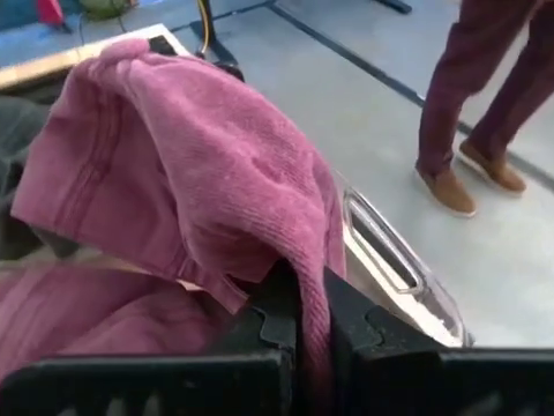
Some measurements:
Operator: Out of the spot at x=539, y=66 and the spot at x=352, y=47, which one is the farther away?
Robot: Comparing the spot at x=539, y=66 with the spot at x=352, y=47, the object at greater depth is the spot at x=352, y=47.
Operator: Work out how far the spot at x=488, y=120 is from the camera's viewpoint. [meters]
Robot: In camera coordinates, the spot at x=488, y=120 has a depth of 1.43 m.
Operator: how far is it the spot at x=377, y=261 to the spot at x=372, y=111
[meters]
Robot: A straight line from the spot at x=377, y=261 to the spot at x=372, y=111 would be 1.78 m long.
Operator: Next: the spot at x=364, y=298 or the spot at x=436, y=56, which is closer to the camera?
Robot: Depth-wise, of the spot at x=364, y=298 and the spot at x=436, y=56, the nearer is the spot at x=364, y=298.
